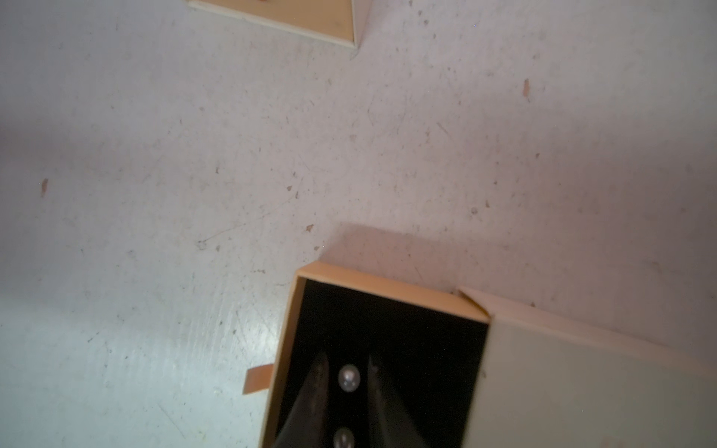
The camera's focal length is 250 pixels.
[INFO] pixel 263,217 range from camera: 13 centimetres
[INFO] the white table at 195,155 range from camera: 13 centimetres
[INFO] pixel 224,214 range from camera: 13 centimetres
[INFO] pixel 182,182 range from camera: 13 centimetres
[INFO] pixel 459,112 range from camera: 12 centimetres
[INFO] pixel 64,302 range from camera: 14 centimetres
[INFO] viewer distance to pixel 519,143: 12 centimetres
[INFO] lens-to-pixel 170,294 distance: 13 centimetres
